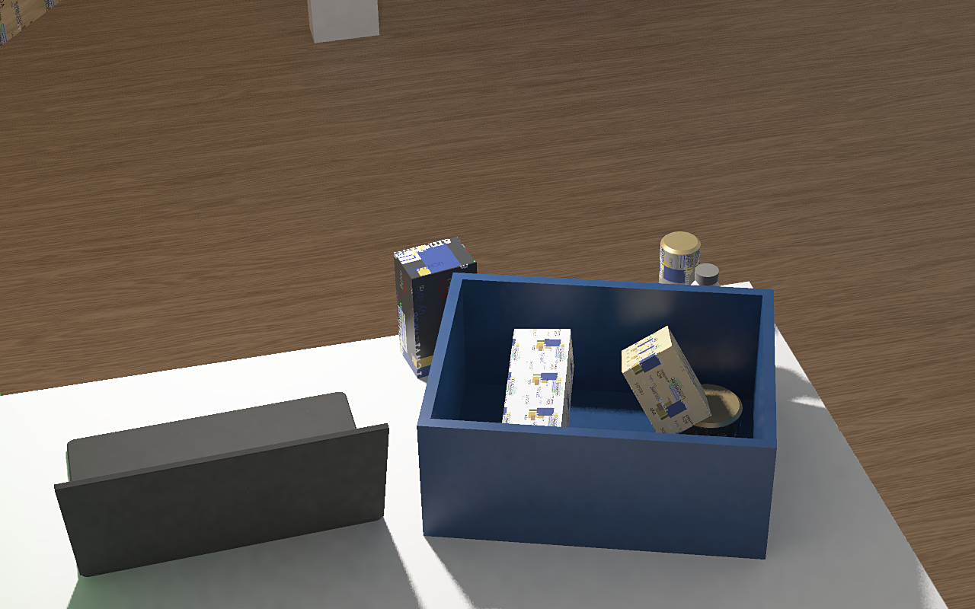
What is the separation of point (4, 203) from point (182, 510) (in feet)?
8.113

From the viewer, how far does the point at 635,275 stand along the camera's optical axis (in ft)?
12.780

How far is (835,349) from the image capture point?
12.022 ft

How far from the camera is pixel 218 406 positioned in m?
2.244

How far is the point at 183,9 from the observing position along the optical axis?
16.474 ft

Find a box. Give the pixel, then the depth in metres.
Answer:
[665, 383], 1.996 metres

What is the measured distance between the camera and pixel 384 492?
2.005 m

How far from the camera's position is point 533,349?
2.089m

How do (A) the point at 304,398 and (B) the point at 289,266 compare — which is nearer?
(A) the point at 304,398

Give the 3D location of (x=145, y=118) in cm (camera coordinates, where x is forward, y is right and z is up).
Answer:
(451.6, -89.1, 48.6)

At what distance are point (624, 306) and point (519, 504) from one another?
315 millimetres

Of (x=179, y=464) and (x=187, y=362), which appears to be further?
(x=187, y=362)

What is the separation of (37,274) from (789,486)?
233.6 cm

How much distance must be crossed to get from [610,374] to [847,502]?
0.348 metres

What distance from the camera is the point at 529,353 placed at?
2.085 metres

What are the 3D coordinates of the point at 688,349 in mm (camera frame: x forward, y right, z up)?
(2191, 255, -56)

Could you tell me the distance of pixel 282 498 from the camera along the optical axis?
6.413 ft

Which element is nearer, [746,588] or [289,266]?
[746,588]
